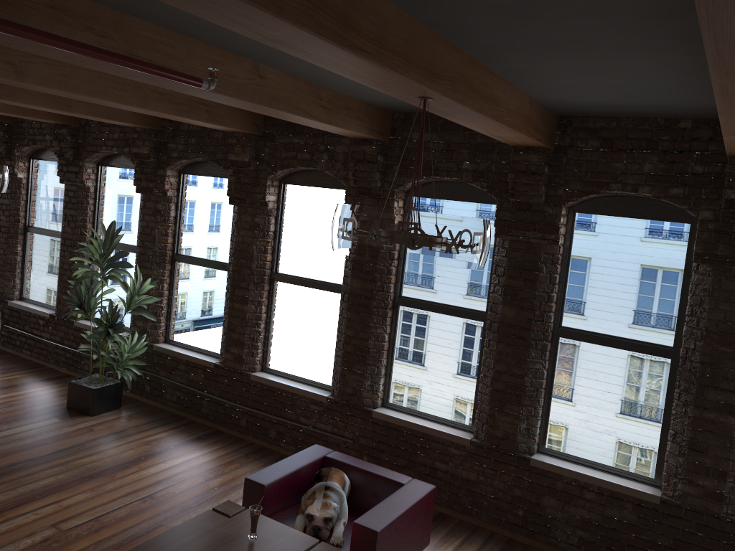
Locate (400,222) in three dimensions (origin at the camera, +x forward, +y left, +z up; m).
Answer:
(2.85, -0.15, 0.11)

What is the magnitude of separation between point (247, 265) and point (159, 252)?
1.35 meters

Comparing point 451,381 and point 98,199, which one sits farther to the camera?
point 98,199

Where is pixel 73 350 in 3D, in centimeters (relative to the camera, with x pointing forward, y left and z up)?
(800, 370, -131)

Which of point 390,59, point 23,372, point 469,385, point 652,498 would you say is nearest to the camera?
point 390,59

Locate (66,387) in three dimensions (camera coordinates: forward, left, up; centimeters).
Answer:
(758, 359, -168)

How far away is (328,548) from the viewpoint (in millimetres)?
3695

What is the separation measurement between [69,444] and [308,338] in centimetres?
245

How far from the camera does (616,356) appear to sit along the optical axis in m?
4.90

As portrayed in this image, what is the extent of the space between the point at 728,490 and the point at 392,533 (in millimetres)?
2357

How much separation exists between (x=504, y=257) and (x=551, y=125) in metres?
1.11

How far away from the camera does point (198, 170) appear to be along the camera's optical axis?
23.4 ft

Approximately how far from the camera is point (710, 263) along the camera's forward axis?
174 inches

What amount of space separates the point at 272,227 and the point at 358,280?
3.99 feet

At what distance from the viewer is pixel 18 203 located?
28.7 ft

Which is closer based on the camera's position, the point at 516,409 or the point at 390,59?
the point at 390,59

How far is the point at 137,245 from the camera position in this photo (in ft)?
24.7

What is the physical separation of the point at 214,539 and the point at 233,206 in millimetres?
3776

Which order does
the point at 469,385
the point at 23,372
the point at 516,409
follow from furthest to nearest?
1. the point at 23,372
2. the point at 469,385
3. the point at 516,409

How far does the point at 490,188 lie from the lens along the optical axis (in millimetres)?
5184

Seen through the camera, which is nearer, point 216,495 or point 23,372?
point 216,495

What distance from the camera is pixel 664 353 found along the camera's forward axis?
186 inches

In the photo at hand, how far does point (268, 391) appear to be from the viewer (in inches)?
253
